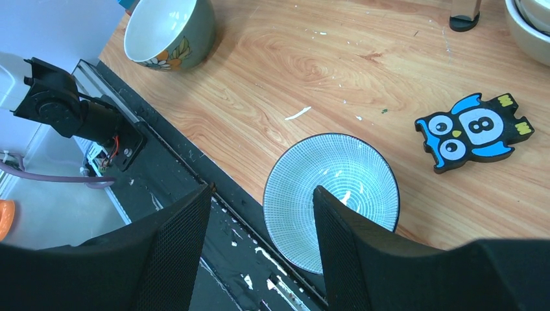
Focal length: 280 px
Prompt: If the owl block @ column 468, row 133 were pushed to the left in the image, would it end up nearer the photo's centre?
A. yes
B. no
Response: A

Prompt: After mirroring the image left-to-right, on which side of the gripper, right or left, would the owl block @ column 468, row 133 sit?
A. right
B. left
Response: B

